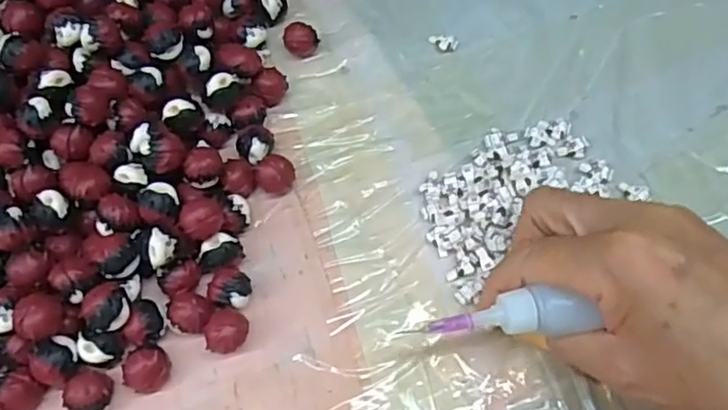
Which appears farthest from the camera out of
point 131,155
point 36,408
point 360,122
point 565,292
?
point 360,122

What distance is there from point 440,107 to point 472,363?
0.460 ft

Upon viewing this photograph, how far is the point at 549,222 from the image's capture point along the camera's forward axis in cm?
26.6

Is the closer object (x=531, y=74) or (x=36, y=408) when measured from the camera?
(x=36, y=408)

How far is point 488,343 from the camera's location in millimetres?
293

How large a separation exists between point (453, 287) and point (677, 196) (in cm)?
12.7

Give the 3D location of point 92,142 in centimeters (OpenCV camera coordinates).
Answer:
(-13.4, -3.1, 31.1)

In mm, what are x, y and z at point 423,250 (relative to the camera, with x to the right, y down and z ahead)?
(29, 22, 314)

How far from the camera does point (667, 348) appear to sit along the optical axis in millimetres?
221

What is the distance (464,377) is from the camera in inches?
11.28

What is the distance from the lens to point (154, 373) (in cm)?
27.5

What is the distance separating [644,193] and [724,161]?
0.053 m

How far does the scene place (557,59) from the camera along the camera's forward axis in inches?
14.52

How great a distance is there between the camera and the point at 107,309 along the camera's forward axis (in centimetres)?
26.9

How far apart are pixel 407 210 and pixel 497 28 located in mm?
136

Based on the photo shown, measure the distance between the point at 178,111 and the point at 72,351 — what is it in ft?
0.399

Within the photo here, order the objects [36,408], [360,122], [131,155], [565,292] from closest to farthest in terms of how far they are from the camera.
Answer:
[565,292] < [36,408] < [131,155] < [360,122]

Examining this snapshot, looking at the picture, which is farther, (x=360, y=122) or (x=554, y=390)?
(x=360, y=122)

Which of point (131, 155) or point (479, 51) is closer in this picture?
point (131, 155)

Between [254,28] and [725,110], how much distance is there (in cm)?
26.3

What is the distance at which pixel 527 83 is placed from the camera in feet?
1.183

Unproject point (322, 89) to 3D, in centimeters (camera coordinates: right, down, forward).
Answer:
(-2.4, -6.5, 36.1)

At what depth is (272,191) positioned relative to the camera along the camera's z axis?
12.76 inches
